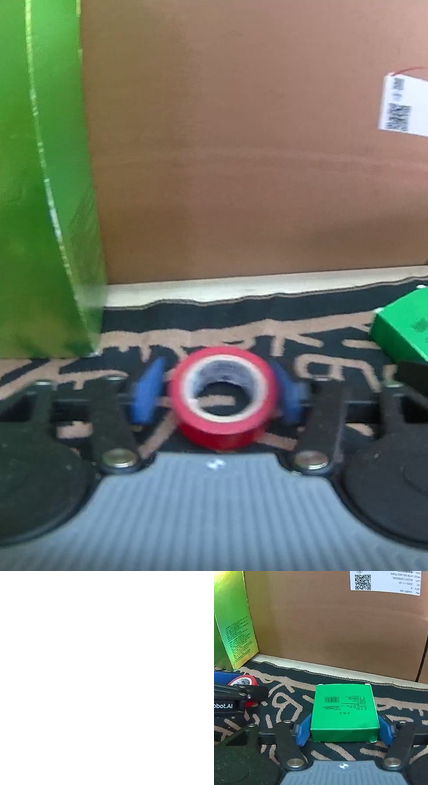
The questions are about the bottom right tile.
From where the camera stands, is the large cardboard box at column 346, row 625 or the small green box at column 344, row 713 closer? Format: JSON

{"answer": "small green box"}

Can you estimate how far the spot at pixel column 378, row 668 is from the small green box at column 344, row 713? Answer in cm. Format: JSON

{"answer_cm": 11.3}

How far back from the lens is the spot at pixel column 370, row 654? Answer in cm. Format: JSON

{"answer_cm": 20.7}

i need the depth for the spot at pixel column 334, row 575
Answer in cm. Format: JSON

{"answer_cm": 16.1}

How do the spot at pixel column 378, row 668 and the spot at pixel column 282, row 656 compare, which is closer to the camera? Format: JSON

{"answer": "spot at pixel column 378, row 668"}

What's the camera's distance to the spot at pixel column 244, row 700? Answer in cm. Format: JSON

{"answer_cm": 13.8}

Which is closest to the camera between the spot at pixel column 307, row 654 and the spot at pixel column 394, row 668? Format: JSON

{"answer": "spot at pixel column 394, row 668"}

